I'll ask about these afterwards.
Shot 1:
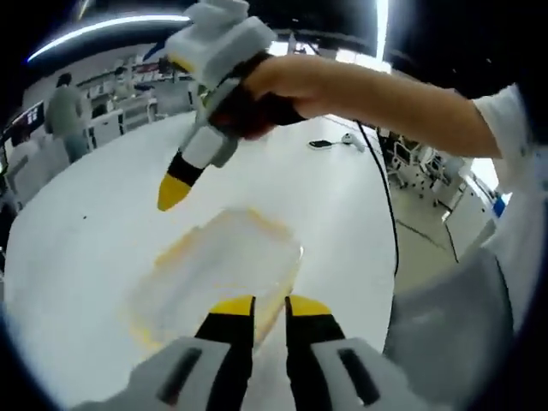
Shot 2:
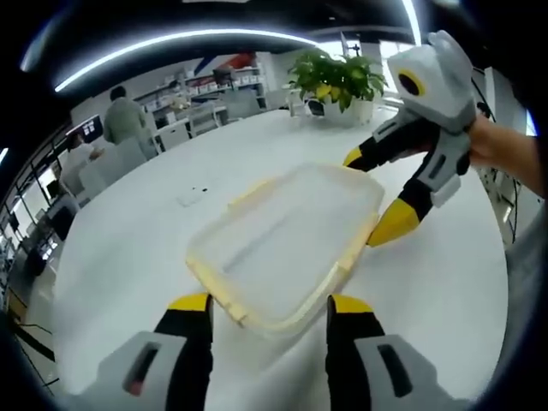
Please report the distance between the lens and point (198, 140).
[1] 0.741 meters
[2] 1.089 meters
1
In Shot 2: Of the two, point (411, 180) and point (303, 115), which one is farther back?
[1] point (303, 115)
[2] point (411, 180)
1
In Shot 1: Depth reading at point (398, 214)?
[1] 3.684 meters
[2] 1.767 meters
2
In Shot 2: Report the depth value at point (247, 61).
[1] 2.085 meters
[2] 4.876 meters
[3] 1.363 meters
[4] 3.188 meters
2
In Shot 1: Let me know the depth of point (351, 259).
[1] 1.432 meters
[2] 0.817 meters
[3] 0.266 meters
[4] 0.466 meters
3
